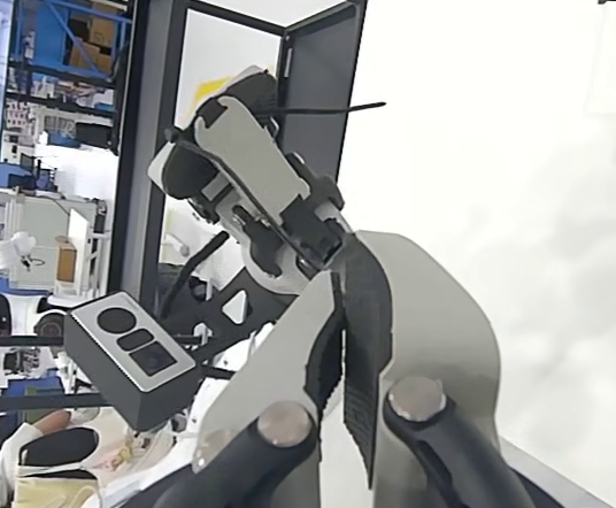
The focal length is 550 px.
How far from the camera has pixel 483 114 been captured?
46.8 cm

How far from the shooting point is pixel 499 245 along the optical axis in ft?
1.457

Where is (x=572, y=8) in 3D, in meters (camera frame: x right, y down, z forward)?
(0.198, -0.184, 0.394)

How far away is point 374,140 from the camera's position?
60.7 cm

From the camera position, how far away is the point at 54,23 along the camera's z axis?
3.809 m

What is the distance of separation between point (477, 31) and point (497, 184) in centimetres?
14.7

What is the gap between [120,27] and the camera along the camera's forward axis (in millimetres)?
3889

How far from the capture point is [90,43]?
3908mm

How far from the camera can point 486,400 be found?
0.089 metres

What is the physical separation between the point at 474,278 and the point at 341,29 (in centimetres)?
76.0

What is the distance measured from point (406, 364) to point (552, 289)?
34.7 cm

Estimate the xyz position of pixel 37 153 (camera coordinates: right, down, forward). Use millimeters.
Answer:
(-1927, -687, 4044)

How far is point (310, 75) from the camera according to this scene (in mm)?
1158

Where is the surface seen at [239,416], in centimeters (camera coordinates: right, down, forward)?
(-1.1, 2.6, 8.9)

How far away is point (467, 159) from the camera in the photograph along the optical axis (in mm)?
481

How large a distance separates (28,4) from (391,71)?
13.057 feet

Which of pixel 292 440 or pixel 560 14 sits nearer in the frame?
pixel 292 440

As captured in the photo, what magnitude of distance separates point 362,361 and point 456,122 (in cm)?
43.1

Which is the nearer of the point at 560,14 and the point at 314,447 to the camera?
the point at 314,447

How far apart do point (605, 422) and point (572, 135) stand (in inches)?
7.96
